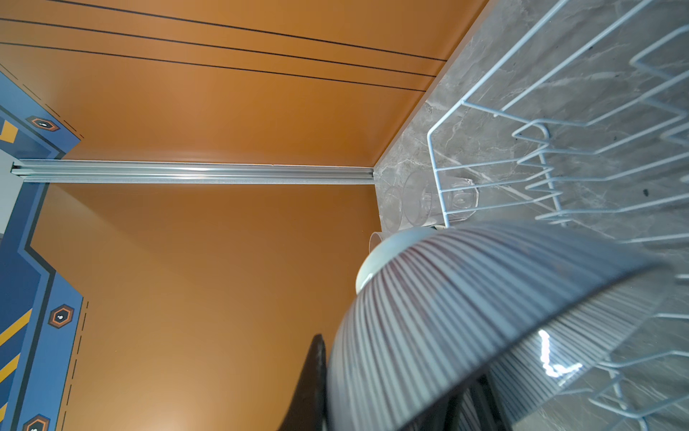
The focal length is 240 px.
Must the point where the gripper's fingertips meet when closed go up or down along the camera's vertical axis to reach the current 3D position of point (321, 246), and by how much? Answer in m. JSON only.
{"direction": "down", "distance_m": 0.057}

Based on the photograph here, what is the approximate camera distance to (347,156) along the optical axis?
751 mm

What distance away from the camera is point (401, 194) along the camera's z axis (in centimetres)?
60.5

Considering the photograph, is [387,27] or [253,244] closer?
[387,27]

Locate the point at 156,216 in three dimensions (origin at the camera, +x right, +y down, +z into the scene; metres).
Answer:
(-0.489, 0.021, 0.658)

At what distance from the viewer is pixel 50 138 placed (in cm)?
54.9

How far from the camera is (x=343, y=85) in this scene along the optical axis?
50.1 cm

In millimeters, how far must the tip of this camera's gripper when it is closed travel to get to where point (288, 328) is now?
619

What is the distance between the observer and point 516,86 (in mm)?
313

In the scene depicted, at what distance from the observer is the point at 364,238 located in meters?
0.77

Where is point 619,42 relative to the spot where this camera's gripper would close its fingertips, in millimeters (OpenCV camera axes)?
(259, -191, 125)

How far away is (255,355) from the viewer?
61.1cm

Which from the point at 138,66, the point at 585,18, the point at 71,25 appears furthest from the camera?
the point at 138,66

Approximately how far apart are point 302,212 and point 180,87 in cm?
41.8

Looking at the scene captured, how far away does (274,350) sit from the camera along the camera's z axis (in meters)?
0.62

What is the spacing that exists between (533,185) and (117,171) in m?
0.91

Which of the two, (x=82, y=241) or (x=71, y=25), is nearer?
(x=71, y=25)

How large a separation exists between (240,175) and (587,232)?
29.20 inches

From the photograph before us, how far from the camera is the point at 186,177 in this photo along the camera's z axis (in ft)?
2.29

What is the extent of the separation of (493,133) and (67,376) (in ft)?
3.08

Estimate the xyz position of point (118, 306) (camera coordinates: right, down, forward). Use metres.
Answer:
(-0.524, 0.220, 0.580)

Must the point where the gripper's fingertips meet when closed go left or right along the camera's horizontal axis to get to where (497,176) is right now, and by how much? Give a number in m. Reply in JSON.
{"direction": "right", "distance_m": 0.230}

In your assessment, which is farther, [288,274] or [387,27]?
[288,274]

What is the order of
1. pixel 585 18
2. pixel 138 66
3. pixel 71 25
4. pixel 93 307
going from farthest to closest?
pixel 93 307, pixel 138 66, pixel 71 25, pixel 585 18

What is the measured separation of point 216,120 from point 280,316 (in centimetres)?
48.8

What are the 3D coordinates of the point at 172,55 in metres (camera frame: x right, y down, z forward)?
(-0.276, -0.243, 0.408)

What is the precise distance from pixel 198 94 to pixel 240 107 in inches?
3.11
